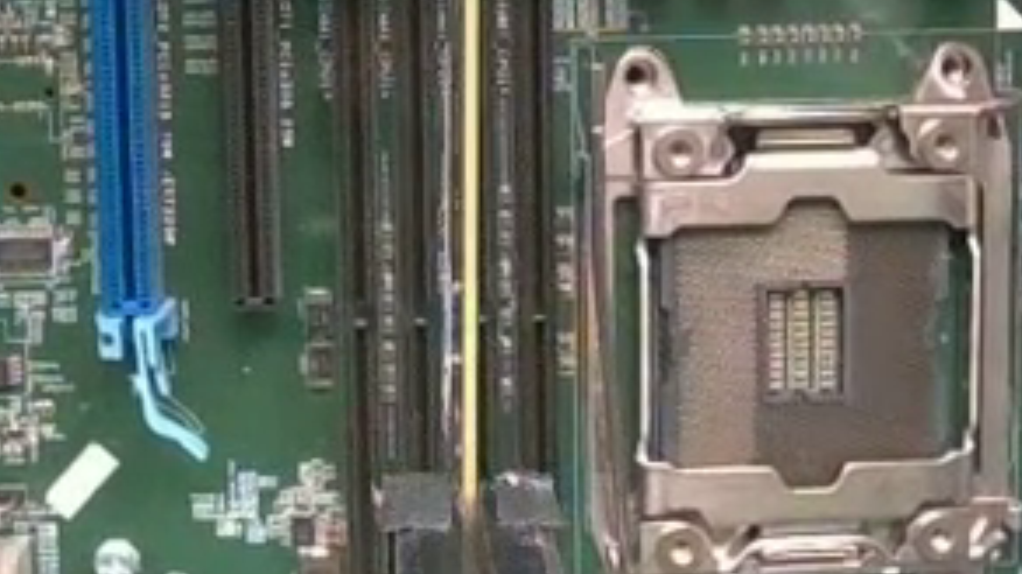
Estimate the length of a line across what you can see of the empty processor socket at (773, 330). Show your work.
Physical size ≈ 7.3 cm
Edge pixels: (607, 330), (1013, 330)
Size in the image = 1013 − 607 = 406 px
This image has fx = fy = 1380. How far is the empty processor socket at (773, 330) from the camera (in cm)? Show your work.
Depth = focal length × physical size / size in the image = 1380 × 7.3 / 406 = 24.8 cm
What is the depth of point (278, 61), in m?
0.237
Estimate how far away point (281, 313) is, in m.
0.240
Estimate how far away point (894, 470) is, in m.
0.242
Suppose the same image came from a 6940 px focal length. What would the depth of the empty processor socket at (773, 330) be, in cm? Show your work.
Depth = focal length × physical size / size in the image = 6940 × 7.3 / 406 = 124.8 cm
